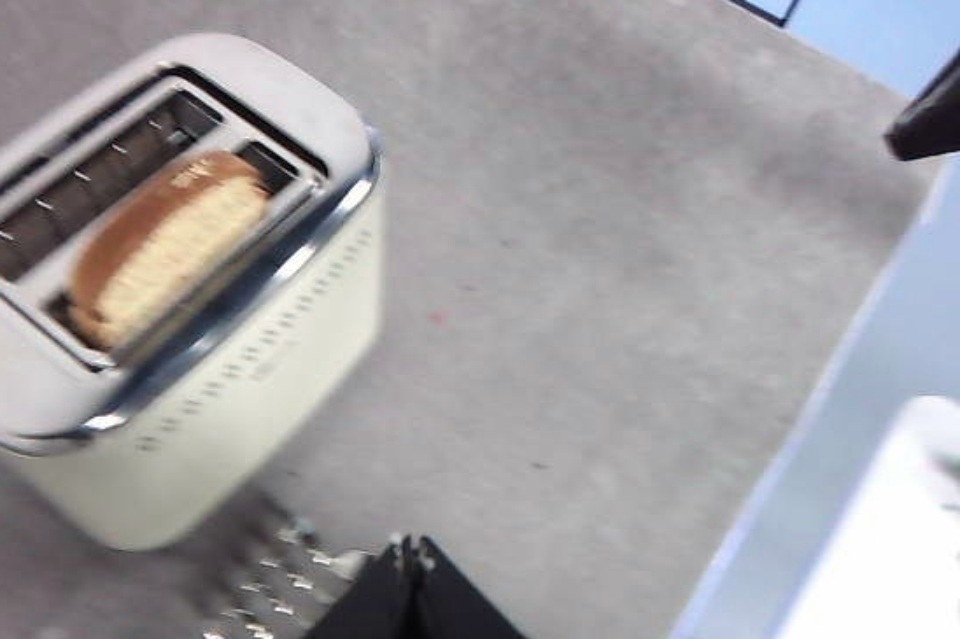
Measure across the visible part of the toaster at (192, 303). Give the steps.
True span ≈ 22.2 cm
Edge pixels: (23, 134), (305, 416)
Span in pixels = √((305 - 23)² + (416 - 134)²) = 399 px
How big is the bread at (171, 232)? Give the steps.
True span ≈ 10.8 cm
Edge pixels: (72, 323), (247, 165)
Span in pixels = √((247 - 72)² + (323 - 165)²) = 236 px
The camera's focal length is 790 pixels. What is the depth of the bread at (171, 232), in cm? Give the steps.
Distance from the camera = focal length × true span / span in pixels = 790 × 10.8 / 236 = 36.2 cm
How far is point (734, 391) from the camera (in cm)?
57.7
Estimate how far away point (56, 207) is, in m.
0.419
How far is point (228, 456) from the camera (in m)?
0.460
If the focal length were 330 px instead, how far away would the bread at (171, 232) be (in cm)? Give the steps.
Distance from the camera = focal length × true span / span in pixels = 330 × 10.8 / 236 = 15.1 cm
